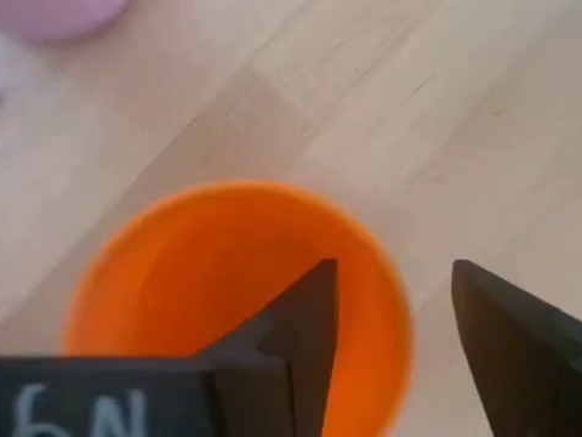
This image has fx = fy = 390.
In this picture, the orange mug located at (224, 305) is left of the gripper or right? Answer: left
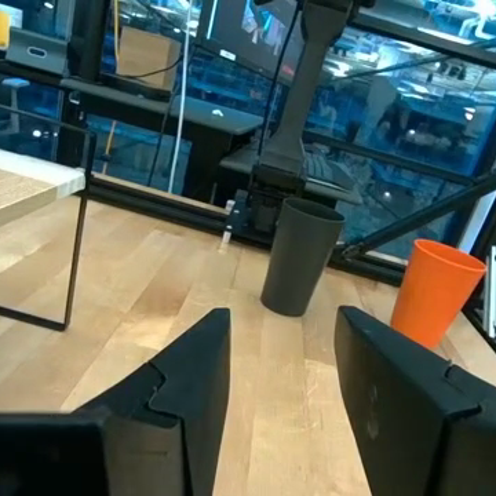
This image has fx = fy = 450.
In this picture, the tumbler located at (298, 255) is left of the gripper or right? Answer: right
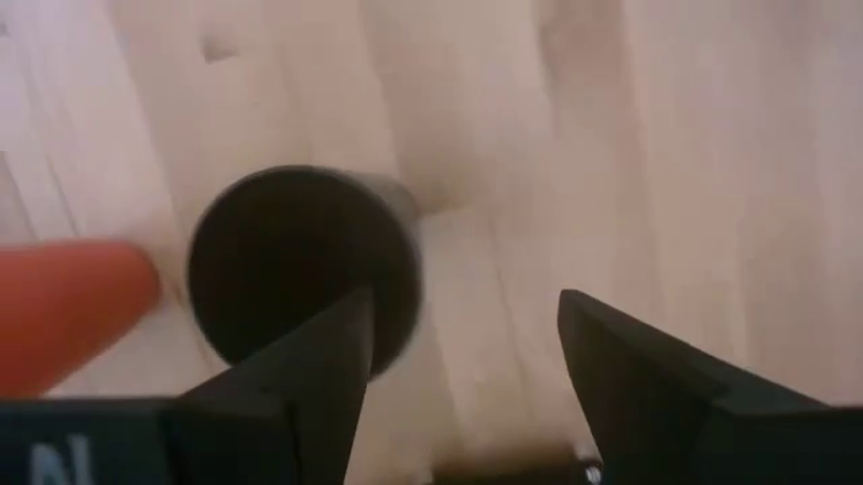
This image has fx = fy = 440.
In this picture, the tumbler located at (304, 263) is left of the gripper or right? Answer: left
